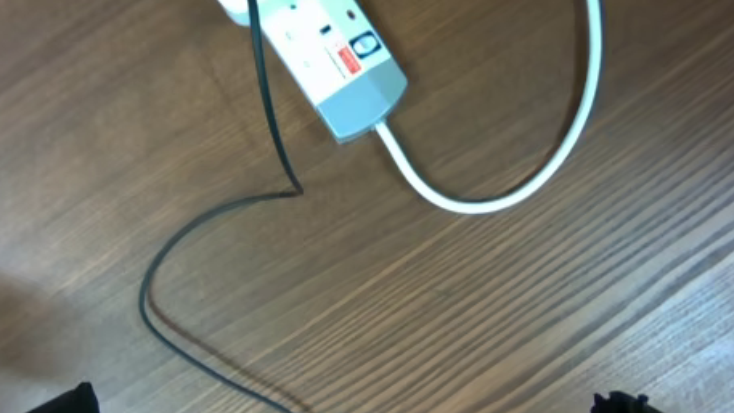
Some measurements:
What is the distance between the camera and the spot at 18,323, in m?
0.377 metres
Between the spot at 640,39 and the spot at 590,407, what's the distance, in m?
0.277 metres
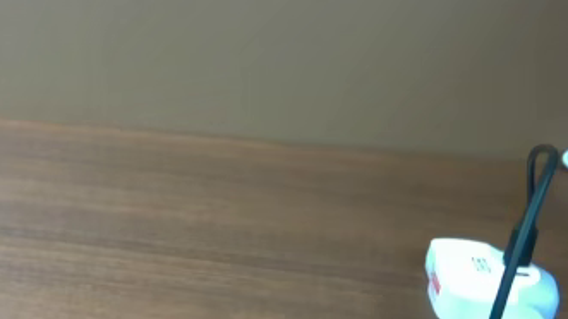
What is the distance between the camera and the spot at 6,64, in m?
0.607 metres
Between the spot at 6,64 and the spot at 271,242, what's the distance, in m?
0.386 metres
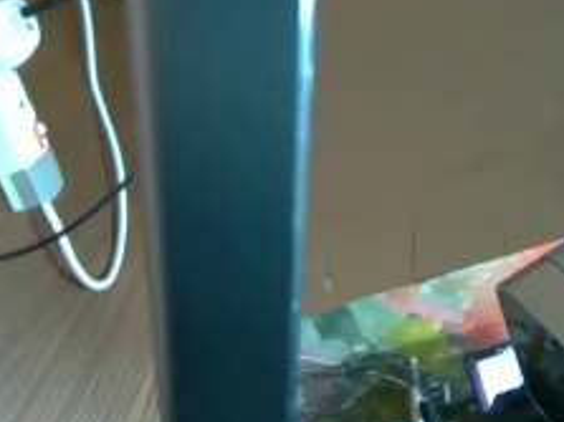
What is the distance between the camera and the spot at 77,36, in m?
0.787 metres
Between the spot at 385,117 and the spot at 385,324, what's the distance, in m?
1.730 metres
